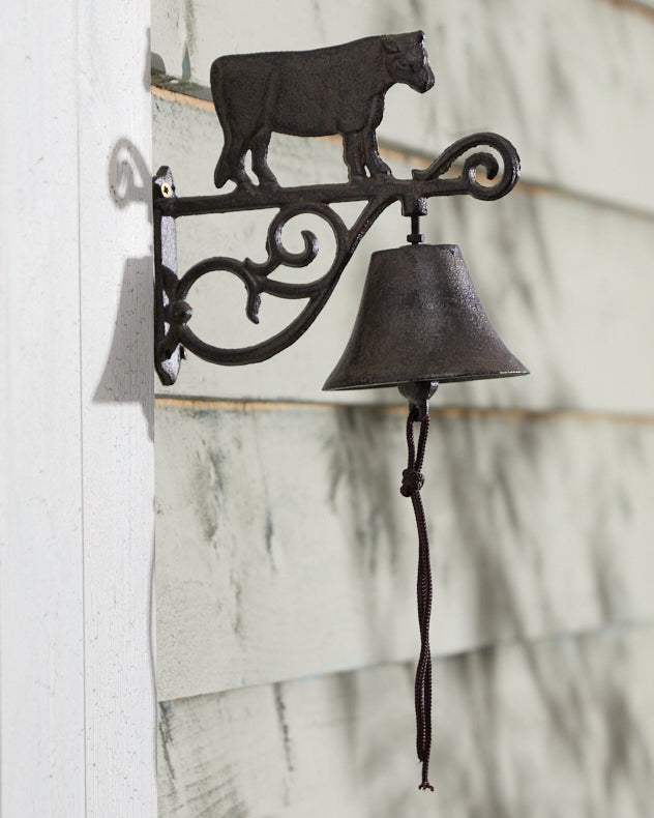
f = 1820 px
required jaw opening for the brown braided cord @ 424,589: 6 mm.
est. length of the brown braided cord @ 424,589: 200 mm.
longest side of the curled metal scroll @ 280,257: 198 mm.
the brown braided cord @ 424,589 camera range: 960 mm.
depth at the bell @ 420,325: 923 mm.
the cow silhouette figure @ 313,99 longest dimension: 110 mm.
